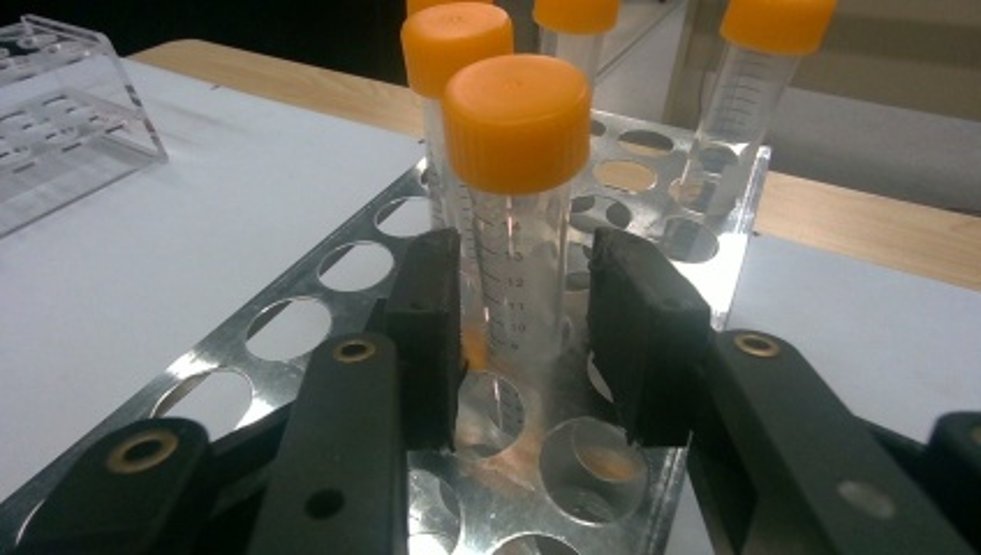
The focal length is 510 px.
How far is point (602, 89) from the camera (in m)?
2.043
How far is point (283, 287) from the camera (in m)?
0.122
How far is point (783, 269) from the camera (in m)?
0.235
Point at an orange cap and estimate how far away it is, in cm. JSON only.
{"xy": [517, 100], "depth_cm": 6.7}
